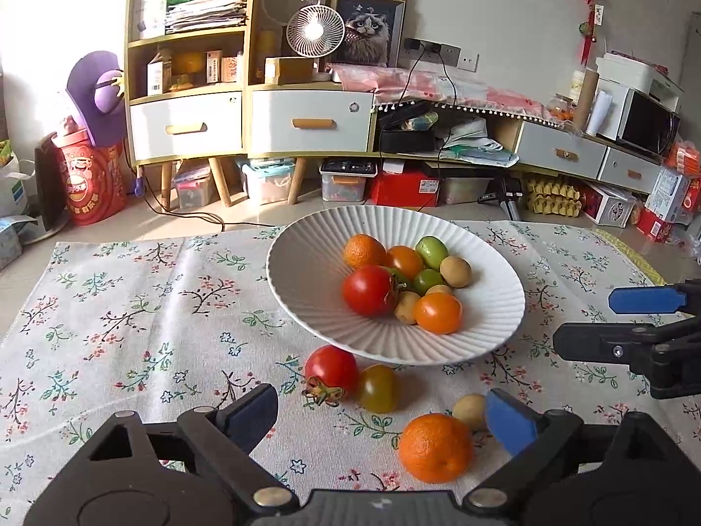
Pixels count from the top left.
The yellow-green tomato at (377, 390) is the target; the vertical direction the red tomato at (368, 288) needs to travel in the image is down.
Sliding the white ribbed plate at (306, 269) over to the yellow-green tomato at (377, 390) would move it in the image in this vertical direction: down.
